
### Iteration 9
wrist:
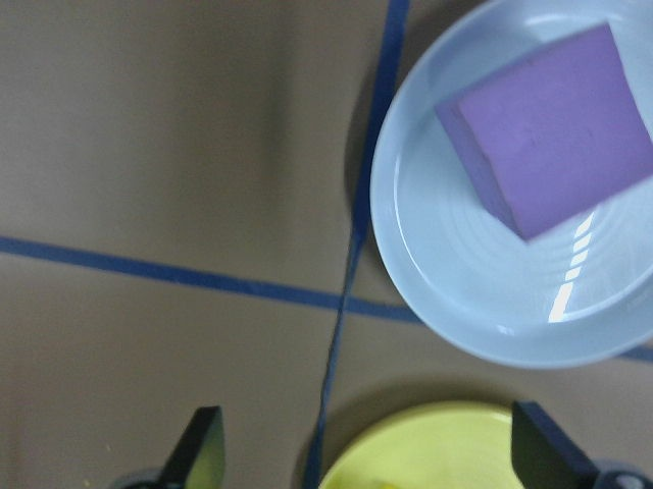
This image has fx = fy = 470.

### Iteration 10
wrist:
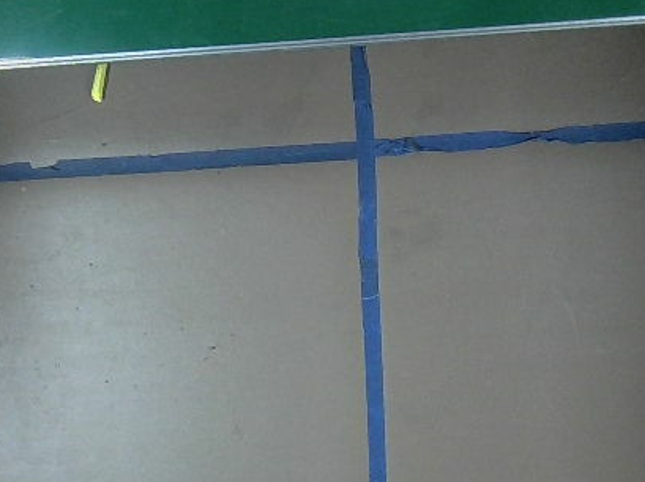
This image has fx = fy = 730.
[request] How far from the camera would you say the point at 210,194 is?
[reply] From the look of it, the point at 210,194 is 417 mm from the camera.
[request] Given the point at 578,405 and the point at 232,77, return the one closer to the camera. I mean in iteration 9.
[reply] Of the point at 578,405 and the point at 232,77, the one in front from the camera's view is the point at 232,77.
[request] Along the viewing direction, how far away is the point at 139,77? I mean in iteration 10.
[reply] From the look of it, the point at 139,77 is 408 mm from the camera.
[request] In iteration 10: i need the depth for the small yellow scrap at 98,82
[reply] The small yellow scrap at 98,82 sits 396 mm from the camera.
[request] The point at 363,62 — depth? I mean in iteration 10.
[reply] The camera is separated from the point at 363,62 by 410 mm.
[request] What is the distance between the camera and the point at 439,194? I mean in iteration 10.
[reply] Along the camera's viewing axis, the point at 439,194 is 419 mm out.
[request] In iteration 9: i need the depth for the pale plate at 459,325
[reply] The picture puts the pale plate at 459,325 at a depth of 260 mm.
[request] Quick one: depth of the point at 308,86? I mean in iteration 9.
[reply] From where the picture was taken, the point at 308,86 is about 240 mm away.
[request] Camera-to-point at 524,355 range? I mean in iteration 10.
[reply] The camera is separated from the point at 524,355 by 431 mm.
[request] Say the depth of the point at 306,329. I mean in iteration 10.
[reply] From the lens, the point at 306,329 is about 427 mm away.
